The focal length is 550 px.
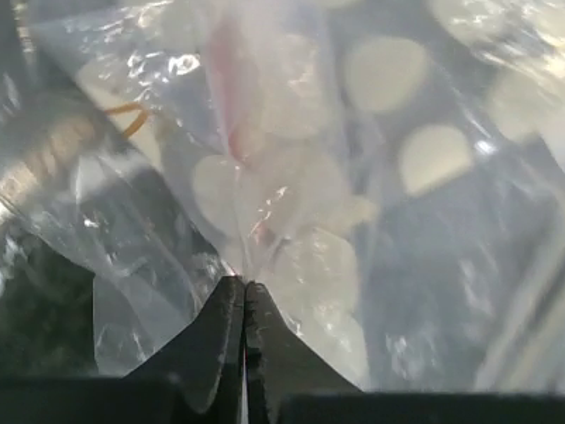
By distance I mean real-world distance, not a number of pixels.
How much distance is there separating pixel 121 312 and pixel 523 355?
6.07 inches

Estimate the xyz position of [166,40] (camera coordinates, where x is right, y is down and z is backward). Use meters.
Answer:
(-0.037, -0.055, -0.176)

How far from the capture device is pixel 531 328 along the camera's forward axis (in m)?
0.217

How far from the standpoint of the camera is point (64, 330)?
0.605ft

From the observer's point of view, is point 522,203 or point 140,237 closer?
point 140,237

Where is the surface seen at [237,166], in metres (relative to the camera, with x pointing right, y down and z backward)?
(-0.015, -0.015, -0.182)

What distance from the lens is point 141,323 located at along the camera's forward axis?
18.8 centimetres

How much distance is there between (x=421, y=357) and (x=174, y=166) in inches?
4.62

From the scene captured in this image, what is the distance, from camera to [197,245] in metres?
0.186

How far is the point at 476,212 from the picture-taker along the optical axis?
0.678ft

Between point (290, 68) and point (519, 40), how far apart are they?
0.082m

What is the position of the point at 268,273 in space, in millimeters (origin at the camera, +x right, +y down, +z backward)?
(-5, 21, -188)

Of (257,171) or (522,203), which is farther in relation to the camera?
(522,203)

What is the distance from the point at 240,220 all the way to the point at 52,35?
0.084 meters

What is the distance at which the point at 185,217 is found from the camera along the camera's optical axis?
185mm

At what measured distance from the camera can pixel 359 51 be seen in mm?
190

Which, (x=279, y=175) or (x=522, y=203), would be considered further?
(x=522, y=203)

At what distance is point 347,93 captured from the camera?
0.625 ft

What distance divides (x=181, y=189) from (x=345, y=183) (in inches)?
2.25

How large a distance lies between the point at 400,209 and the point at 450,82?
4.7 centimetres

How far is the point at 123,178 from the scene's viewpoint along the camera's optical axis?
7.14 inches
